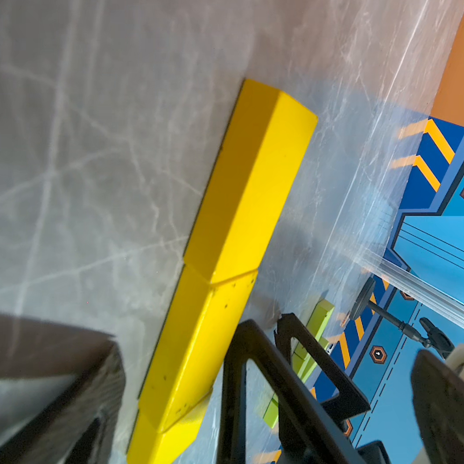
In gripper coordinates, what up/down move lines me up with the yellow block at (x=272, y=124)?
It's 6.8 cm up.

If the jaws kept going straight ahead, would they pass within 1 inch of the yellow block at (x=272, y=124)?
No.

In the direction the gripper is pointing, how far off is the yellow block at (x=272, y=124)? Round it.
1 inch.

